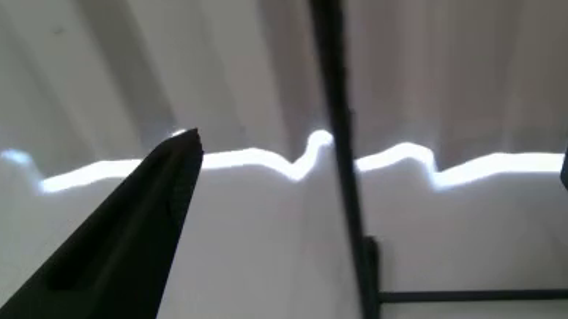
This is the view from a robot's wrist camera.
### depth from camera for the point at <473, 163>
(A) 57 centimetres (B) 96 centimetres
B

### I'd like to know the distance between the point at <473, 163> and the point at <514, 149>.
(A) 17 centimetres (B) 9 centimetres
B

### From the camera's point of view, is the point at <287, 144> more than 70 centimetres away?
(A) No (B) Yes
B

### distance from camera to the point at <501, 125>?
(A) 91 centimetres (B) 50 centimetres
A

### Depth to the point at <555, 41>, please.
(A) 41 centimetres (B) 78 centimetres (C) 148 centimetres (D) 21 centimetres
B

